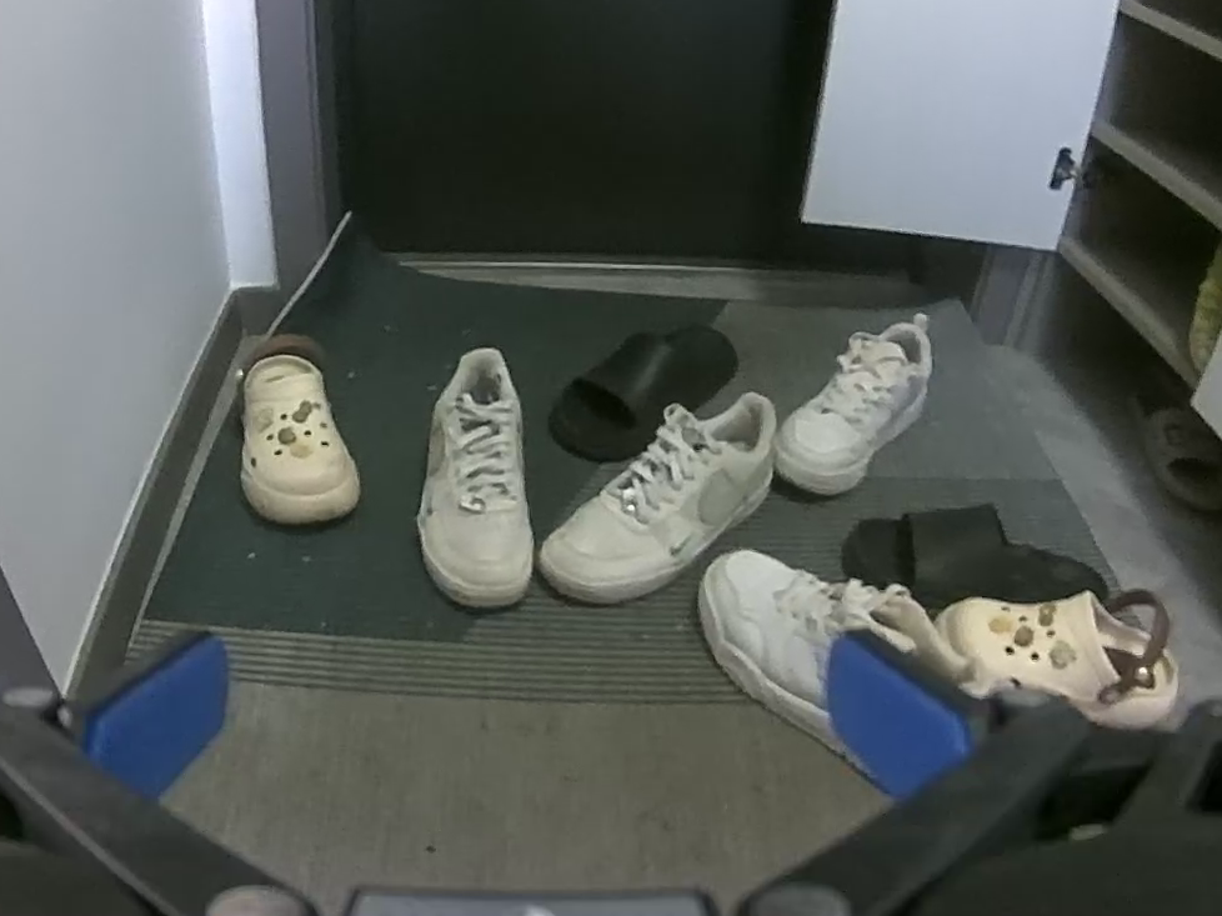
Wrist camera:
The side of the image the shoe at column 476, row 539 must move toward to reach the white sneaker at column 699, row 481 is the right.
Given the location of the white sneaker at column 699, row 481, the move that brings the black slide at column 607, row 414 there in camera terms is 66 millimetres to the right, 61 millimetres down and 190 millimetres back.
